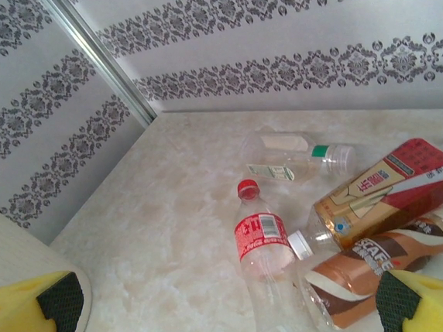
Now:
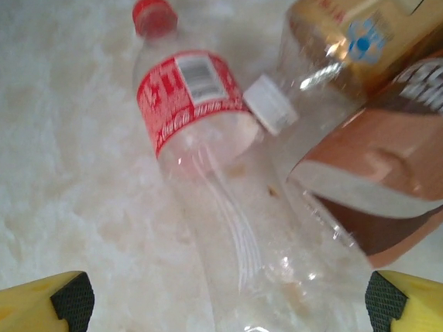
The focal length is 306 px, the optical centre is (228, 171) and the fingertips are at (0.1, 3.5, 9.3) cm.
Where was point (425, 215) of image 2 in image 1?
[356, 302]
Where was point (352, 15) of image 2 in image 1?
[336, 214]
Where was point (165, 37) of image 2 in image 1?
[252, 201]
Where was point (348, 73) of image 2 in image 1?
[334, 237]
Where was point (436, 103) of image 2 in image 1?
[363, 255]
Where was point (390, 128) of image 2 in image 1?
[346, 263]
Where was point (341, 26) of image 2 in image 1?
[331, 218]
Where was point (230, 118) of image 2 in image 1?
[280, 247]
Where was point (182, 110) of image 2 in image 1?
[258, 238]
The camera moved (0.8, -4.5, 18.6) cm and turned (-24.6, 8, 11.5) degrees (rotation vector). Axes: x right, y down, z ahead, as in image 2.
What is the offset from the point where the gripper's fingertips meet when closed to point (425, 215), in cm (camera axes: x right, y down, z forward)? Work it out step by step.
Match in image 1: (356, 302)
Lens distortion: small
Corrected for the turn = (356, 302) rotated by (24.6, -8, -11.5) degrees = (310, 141)
Disparity in x = 310 − 425 = -115 px
Pixels from centre = 310 − 228 = 82 px
Depth = (focal length × move right − pixels from centre × move ahead) ÷ disparity = (306 × 0.8 − 82 × 18.6) ÷ (-115) = (244.8 − 1525.2) ÷ (-115) = -1280.4 ÷ (-115) = 11.1 cm
Right of the camera = (x − centre x) × depth ÷ focal length = (425 − 228) × 11.1 ÷ 306 = 7.1 cm
Down from the camera = (y − centre y) × depth ÷ focal length = (215 − 171) × 11.1 ÷ 306 = 1.6 cm
Offset = (right, down, depth) − fingertips = (7.1, 1.6, 11.1) − (0.1, 3.5, 9.3) = (7.0, -1.9, 1.8) cm
Would closing now pinch that exact spot? no
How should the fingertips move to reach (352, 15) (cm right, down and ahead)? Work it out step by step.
Match in image 1: (336, 214)
Lens distortion: small
Corrected for the turn = (336, 214) rotated by (24.6, -8, -11.5) degrees = (286, 63)
Disparity in x = 286 − 352 = -66 px
Pixels from centre = 286 − 228 = 58 px
Depth = (focal length × move right − pixels from centre × move ahead) ÷ disparity = (306 × 0.8 − 58 × 18.6) ÷ (-66) = (244.8 − 1078.8) ÷ (-66) = -834 ÷ (-66) = 12.6 cm
Right of the camera = (x − centre x) × depth ÷ focal length = (352 − 228) × 12.6 ÷ 306 = 5.1 cm
Down from the camera = (y − centre y) × depth ÷ focal length = (15 − 171) × 12.6 ÷ 306 = -6.4 cm
Offset = (right, down, depth) − fingertips = (5.1, -6.4, 12.6) − (0.1, 3.5, 9.3) = (5.0, -9.9, 3.3) cm
Would closing now pinch that exact spot? no
